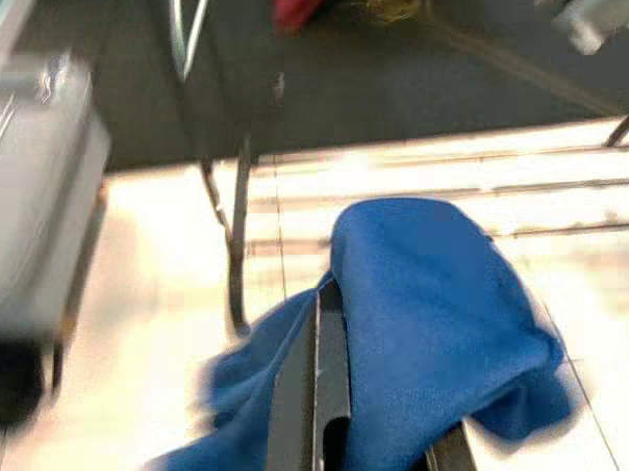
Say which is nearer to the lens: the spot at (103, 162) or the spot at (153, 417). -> spot at (153, 417)
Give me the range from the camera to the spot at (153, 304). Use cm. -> 89.2
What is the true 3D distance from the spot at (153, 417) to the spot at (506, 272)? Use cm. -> 80.8
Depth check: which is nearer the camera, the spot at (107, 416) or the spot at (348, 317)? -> spot at (348, 317)
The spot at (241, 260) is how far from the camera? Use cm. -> 89.5
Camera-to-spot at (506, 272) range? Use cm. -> 10.0
